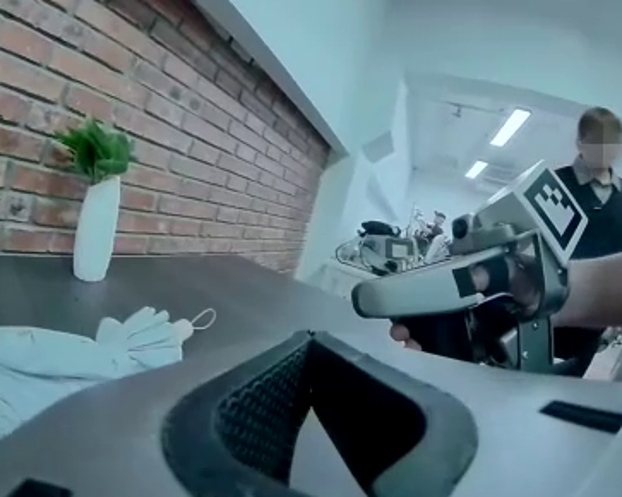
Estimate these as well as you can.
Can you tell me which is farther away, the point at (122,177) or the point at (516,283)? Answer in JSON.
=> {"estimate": "point at (122,177)"}
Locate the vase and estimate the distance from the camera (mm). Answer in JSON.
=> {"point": [95, 230], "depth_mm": 394}
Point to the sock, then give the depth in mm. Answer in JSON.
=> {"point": null, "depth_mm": null}
